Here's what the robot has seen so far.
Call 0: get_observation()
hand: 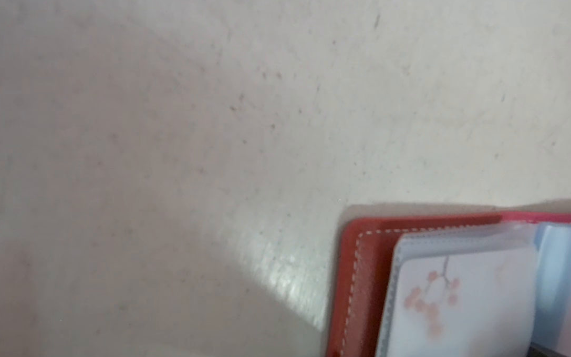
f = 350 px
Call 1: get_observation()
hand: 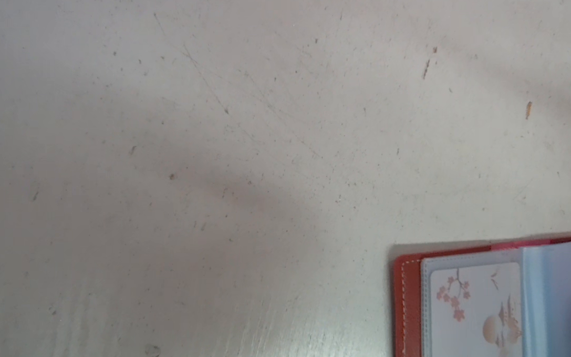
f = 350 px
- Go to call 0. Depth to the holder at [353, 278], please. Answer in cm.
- Relative to the camera, the holder at [353, 278] sits at a depth of 8.9 cm.
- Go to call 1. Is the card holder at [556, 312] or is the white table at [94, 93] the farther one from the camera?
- Seen from the camera, of the card holder at [556, 312] and the white table at [94, 93] the further one is the card holder.
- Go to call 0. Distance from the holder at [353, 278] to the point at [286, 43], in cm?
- The segment joining the point at [286, 43] and the holder at [353, 278] has a length of 5.5 cm.
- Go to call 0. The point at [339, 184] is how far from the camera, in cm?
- The point at [339, 184] lies at roughly 8.5 cm from the camera.
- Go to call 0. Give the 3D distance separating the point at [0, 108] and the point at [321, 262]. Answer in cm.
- Going straight from the point at [0, 108] to the point at [321, 262] covers 6.7 cm.
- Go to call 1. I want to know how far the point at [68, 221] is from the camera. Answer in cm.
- The estimated depth of the point at [68, 221] from the camera is 13.5 cm.
